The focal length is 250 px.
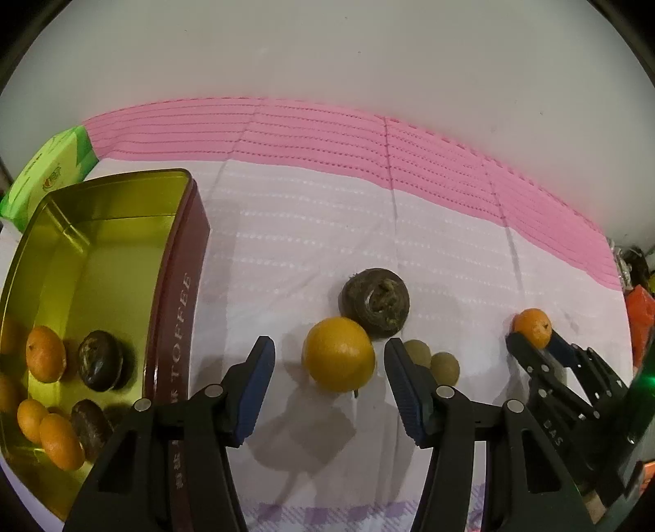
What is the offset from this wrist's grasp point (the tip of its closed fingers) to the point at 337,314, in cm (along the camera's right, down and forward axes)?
(0.6, -1.1, 2.6)

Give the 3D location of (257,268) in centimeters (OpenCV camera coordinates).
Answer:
(-4.7, -0.6, 16.3)

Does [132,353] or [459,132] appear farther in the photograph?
[459,132]

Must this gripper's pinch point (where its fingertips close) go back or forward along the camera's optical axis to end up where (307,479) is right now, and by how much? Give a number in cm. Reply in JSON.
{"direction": "back", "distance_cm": 2.3}

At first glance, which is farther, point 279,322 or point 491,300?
point 491,300

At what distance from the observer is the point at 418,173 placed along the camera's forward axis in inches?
9.36

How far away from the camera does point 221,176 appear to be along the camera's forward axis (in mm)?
194

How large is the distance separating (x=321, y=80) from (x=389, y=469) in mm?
385

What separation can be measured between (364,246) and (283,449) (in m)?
0.147

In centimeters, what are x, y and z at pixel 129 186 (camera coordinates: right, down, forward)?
(-14.2, -6.5, 12.9)

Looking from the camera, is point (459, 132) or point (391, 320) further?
point (459, 132)

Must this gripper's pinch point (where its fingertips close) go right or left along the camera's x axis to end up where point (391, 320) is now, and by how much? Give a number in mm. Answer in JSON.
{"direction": "right", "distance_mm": 36}

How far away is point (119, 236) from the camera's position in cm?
14.9

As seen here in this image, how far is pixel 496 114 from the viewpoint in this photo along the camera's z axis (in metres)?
0.235

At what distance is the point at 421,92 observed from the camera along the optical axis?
239 mm

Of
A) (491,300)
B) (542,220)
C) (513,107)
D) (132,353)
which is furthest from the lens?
(542,220)

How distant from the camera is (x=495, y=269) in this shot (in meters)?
0.201

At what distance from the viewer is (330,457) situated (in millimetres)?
116

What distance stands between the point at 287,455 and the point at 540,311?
221mm

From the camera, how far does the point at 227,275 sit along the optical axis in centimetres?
15.7

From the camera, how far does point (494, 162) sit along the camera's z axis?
0.291 meters

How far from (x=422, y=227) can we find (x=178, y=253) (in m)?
0.186

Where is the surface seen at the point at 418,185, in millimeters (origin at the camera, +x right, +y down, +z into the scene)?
(90, -91, 229)

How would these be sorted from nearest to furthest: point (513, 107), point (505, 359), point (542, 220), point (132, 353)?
point (132, 353), point (505, 359), point (513, 107), point (542, 220)

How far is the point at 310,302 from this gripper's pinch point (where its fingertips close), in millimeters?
35

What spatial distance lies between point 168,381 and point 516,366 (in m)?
0.245

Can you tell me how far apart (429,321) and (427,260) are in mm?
51
